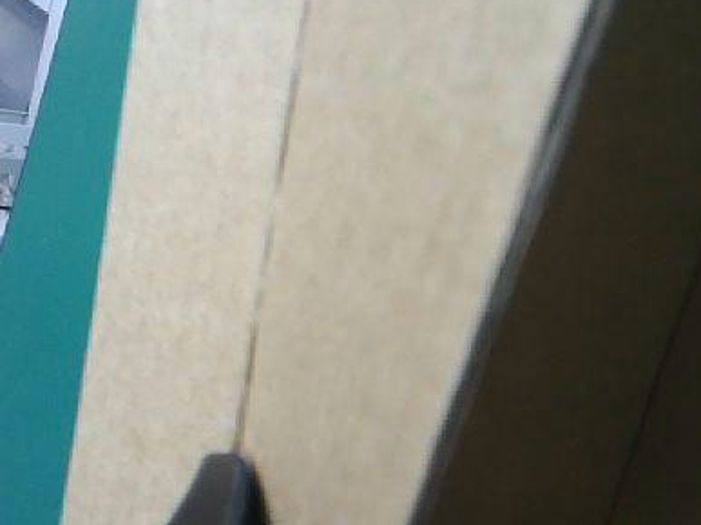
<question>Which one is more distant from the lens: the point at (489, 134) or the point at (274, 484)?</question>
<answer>The point at (274, 484)</answer>
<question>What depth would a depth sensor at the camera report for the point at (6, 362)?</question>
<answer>About 582mm</answer>
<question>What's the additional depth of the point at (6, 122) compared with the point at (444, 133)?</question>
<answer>About 1714mm</answer>
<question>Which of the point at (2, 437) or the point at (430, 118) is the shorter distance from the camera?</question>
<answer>The point at (430, 118)</answer>
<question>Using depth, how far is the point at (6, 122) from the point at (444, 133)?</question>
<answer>About 1873mm</answer>
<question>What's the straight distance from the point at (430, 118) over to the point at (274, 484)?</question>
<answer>About 41mm</answer>
